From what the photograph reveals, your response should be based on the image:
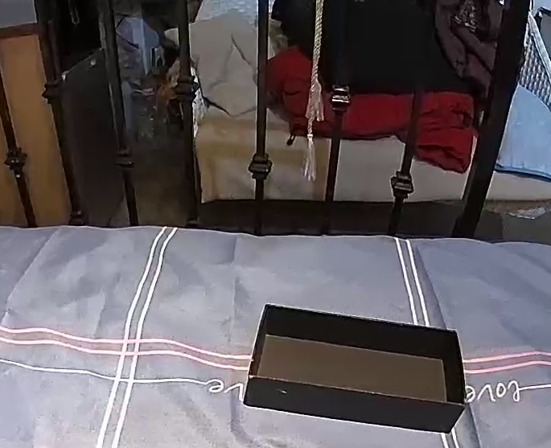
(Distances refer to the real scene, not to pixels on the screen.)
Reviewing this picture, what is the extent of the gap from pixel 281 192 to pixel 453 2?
36.82 inches

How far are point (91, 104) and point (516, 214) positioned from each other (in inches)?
49.35

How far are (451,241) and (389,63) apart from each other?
0.829m

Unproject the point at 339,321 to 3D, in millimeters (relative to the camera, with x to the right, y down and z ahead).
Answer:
(65, 96, 485)

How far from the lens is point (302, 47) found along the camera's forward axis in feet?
4.398

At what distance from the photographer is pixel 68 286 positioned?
533mm

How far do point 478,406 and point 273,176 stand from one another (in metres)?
0.922

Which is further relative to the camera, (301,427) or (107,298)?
(107,298)

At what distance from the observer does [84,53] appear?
129.3 cm

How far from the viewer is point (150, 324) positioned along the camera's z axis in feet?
1.619

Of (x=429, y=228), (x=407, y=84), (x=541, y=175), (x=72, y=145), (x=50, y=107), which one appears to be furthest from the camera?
(x=429, y=228)

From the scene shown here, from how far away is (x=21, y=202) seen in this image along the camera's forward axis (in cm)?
87.6

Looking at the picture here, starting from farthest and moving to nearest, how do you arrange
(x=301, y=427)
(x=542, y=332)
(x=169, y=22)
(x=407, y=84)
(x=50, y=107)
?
(x=169, y=22)
(x=407, y=84)
(x=50, y=107)
(x=542, y=332)
(x=301, y=427)

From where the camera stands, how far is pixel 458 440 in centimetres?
40.0

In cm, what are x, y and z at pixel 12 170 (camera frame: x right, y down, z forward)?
(-49.1, -12.0, 84.3)

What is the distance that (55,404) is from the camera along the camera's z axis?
39.7 cm

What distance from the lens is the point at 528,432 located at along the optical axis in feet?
1.316

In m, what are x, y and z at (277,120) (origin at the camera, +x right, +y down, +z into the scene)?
(0.011, -0.284, 1.329)

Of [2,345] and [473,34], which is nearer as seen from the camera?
[2,345]

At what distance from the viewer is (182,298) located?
527 mm

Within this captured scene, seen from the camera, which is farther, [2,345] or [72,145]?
[72,145]

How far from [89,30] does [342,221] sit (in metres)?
0.937

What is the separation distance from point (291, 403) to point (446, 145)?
101.7cm
